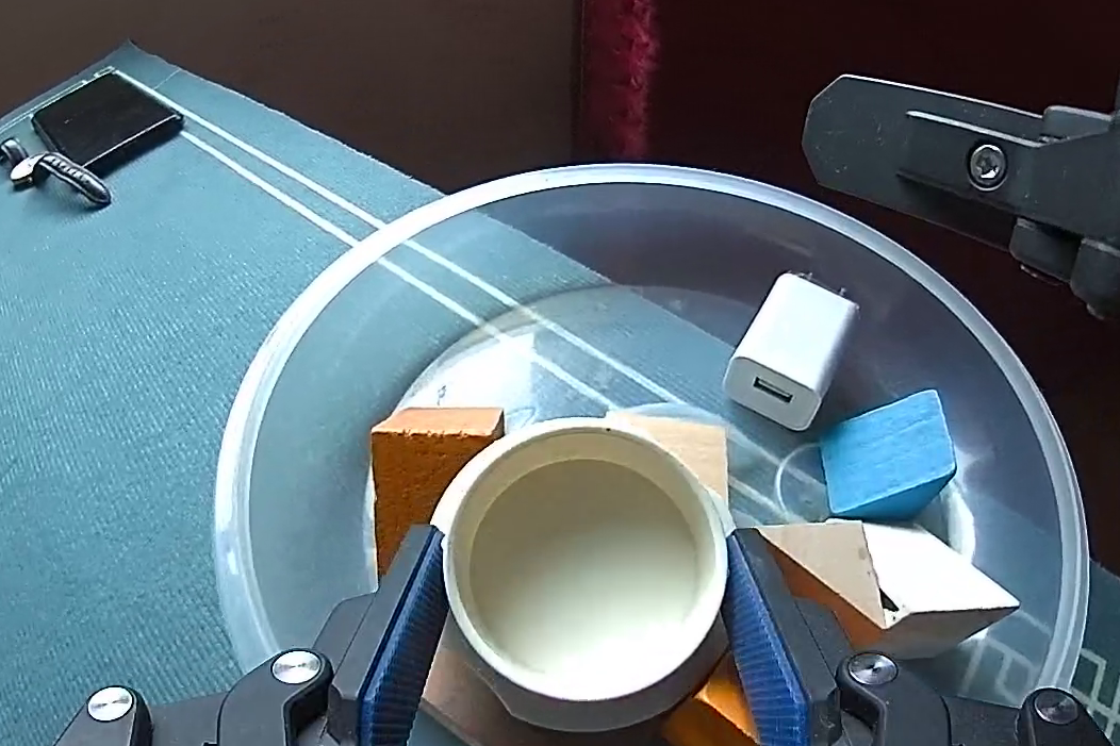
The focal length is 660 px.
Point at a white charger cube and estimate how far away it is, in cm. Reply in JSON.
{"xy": [783, 366], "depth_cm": 18.3}
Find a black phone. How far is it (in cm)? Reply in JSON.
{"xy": [102, 121], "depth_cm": 30.8}
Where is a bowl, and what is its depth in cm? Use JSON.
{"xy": [570, 289], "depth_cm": 23.2}
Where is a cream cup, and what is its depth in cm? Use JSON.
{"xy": [581, 544], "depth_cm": 12.0}
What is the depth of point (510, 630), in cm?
10.9
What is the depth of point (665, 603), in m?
0.11
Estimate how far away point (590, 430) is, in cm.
12.2
